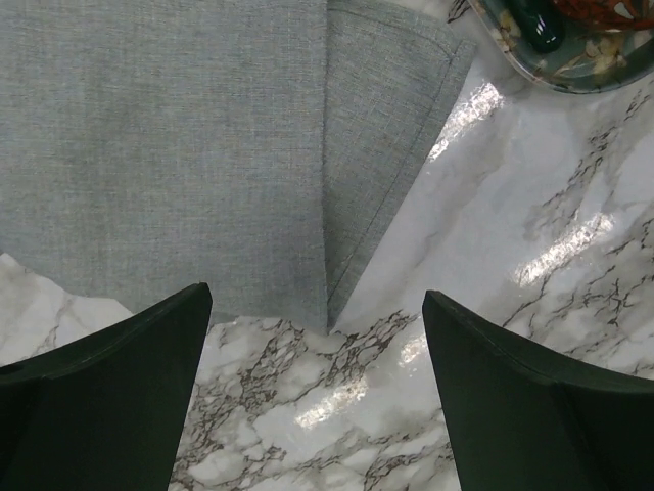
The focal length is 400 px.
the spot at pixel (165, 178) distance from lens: 22 cm
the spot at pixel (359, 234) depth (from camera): 23 cm
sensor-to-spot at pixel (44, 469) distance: 7 cm
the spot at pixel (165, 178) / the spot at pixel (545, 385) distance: 21 cm
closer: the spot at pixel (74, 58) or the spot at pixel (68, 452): The spot at pixel (68, 452)
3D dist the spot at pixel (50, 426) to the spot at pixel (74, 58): 20 cm
